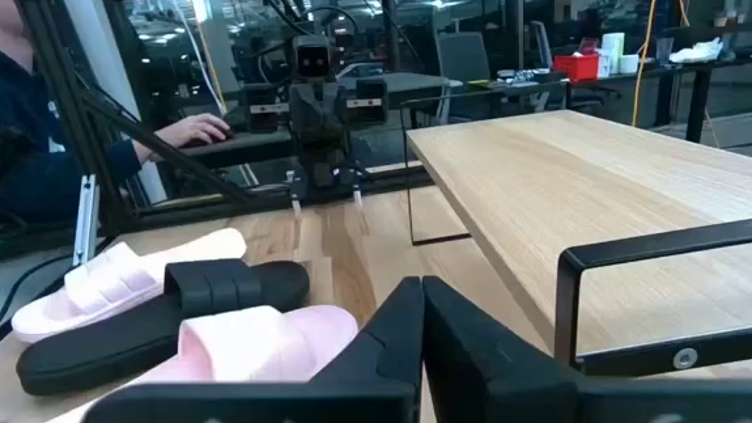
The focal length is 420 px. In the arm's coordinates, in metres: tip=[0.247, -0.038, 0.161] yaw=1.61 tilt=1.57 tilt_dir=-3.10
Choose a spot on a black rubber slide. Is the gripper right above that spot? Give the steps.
Black rubber slide: at (110, 350)
Spot straight below the gripper: (434, 405)
Error right in the image ~ -0.265 m
Error up in the image ~ 0.203 m
Image right, in the arm's axes = (cos(yaw), sin(yaw)) = (cos(1.61), sin(1.61)) = (-0.039, 0.999)
Image up, in the arm's axes = (-sin(yaw), cos(yaw)) = (-0.999, -0.039)
Move = error right * image right + error up * image up = -0.265 * (-0.039, 0.999) + 0.203 * (-0.999, -0.039) = (-0.192, -0.273) m
New position = tip + move = (0.247, -0.038) + (-0.192, -0.273) = (0.055, -0.311) m
Distance to move = sqrt((-0.192)**2 + (-0.273)**2) = 0.334 m
Lined up (within 0.02 m)? 0.334 >= 0.02, so no
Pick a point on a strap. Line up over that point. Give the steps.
Strap: at (215, 286)
Spot straight below the gripper: (434, 405)
Error right in the image ~ -0.183 m
Error up in the image ~ 0.249 m
Image right, in the arm's axes = (cos(yaw), sin(yaw)) = (cos(1.61), sin(1.61)) = (-0.039, 0.999)
Image up, in the arm's axes = (-sin(yaw), cos(yaw)) = (-0.999, -0.039)
Move = error right * image right + error up * image up = -0.183 * (-0.039, 0.999) + 0.249 * (-0.999, -0.039) = (-0.242, -0.193) m
New position = tip + move = (0.247, -0.038) + (-0.242, -0.193) = (0.005, -0.231) m
Distance to move = sqrt((-0.242)**2 + (-0.193)**2) = 0.310 m
Lined up to begin with (within 0.02 m)? 0.310 >= 0.02, so no
